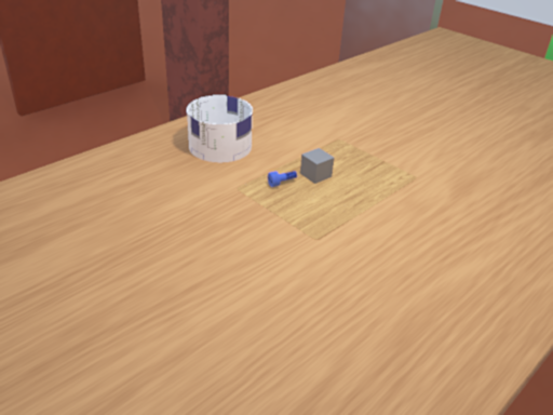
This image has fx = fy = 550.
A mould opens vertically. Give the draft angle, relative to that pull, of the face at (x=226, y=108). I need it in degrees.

0

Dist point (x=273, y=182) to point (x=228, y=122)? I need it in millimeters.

260

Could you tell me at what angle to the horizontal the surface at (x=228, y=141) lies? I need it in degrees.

90

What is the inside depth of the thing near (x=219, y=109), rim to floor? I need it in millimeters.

87

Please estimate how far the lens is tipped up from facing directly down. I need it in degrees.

54

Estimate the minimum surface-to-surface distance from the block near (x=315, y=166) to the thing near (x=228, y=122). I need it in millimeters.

135

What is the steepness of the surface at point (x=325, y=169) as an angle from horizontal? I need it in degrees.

90

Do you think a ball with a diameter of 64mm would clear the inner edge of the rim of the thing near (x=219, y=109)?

Yes

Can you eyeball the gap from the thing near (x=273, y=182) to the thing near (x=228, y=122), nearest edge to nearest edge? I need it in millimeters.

108

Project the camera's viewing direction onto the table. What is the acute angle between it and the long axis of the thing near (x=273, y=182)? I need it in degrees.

63

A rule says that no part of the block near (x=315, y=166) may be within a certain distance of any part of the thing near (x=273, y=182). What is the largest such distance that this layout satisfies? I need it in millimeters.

24

